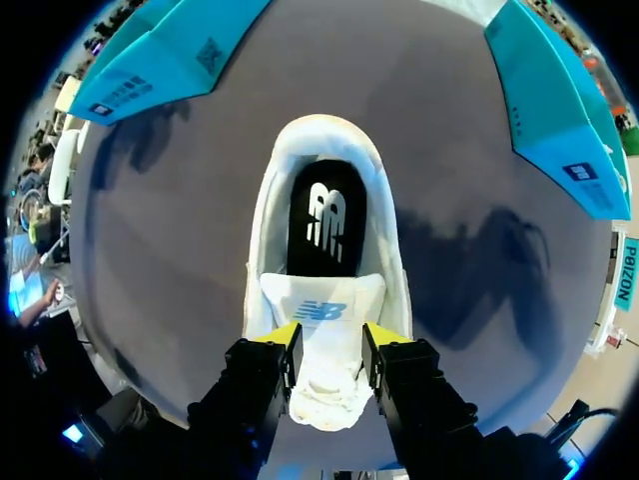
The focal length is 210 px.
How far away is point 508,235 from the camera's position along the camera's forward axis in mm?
196

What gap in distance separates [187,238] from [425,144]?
289mm

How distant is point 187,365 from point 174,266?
0.16 m

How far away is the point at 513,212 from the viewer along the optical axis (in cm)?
19.2

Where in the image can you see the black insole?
[325, 214]

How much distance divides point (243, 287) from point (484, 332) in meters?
0.31

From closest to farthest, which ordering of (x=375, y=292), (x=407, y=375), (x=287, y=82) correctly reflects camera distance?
(x=407, y=375), (x=375, y=292), (x=287, y=82)

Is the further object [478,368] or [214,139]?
[478,368]

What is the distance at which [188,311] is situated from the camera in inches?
8.48

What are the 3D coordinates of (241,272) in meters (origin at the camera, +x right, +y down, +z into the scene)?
(-0.099, 0.028, 0.208)

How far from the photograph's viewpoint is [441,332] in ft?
0.69

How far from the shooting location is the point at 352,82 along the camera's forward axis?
184 mm

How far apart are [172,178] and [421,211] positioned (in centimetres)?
29.8

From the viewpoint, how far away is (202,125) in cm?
19.1

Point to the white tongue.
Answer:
[321,305]

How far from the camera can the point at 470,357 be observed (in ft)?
0.70

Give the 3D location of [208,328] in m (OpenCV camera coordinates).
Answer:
(-0.159, 0.104, 0.217)

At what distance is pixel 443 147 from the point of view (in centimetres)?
18.9

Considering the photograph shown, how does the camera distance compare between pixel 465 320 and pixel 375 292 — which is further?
pixel 465 320
